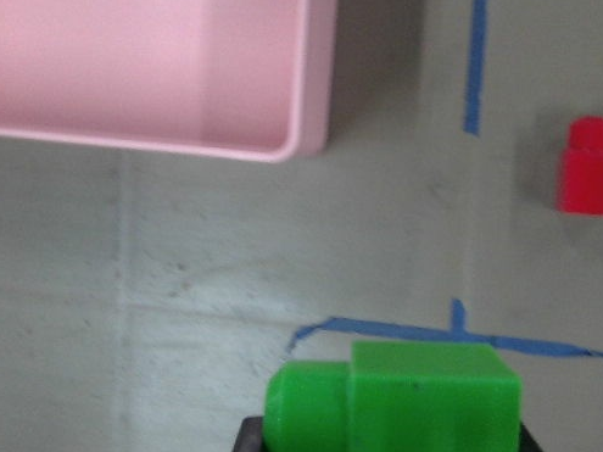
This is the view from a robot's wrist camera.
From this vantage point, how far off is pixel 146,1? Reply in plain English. From the look of it, pixel 146,1 is 41.5 cm from the camera.
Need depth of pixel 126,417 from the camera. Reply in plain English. The camera's distance to pixel 126,417 comes out to 44.5 cm.
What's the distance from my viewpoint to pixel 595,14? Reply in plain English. From the lens, pixel 595,14 is about 34.3 cm away.
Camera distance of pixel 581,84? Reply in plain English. The distance between the lens and pixel 581,84 is 34.8 cm.
